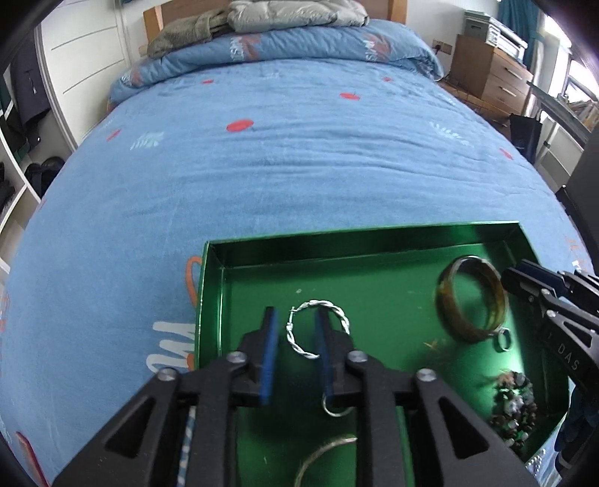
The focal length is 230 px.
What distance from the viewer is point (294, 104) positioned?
35.4 centimetres

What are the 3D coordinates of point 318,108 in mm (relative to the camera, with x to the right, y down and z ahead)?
(38, -252, 344)

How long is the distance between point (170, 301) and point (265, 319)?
97 mm

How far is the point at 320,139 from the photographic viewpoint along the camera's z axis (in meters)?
0.28

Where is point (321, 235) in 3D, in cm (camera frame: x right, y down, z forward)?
(1.6, -1.1, 15.1)

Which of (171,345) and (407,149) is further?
(407,149)

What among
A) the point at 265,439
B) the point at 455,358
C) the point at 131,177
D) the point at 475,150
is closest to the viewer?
the point at 265,439

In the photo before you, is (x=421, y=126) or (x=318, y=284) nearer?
(x=318, y=284)

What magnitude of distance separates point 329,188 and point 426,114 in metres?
0.37

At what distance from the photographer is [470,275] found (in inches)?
6.33

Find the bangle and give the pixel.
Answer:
(469, 304)

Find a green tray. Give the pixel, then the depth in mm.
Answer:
(213, 295), 142 mm

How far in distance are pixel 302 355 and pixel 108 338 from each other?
16.5cm

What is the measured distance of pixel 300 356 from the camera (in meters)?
0.14

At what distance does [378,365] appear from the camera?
7.4cm

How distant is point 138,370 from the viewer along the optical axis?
0.411ft

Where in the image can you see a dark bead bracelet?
(515, 408)

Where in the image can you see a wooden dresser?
[490,75]

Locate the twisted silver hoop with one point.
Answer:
(318, 333)

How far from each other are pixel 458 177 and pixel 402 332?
24.5 centimetres

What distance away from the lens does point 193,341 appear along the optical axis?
0.462 feet

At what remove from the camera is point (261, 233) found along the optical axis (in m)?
0.19

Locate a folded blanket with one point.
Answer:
[292, 14]
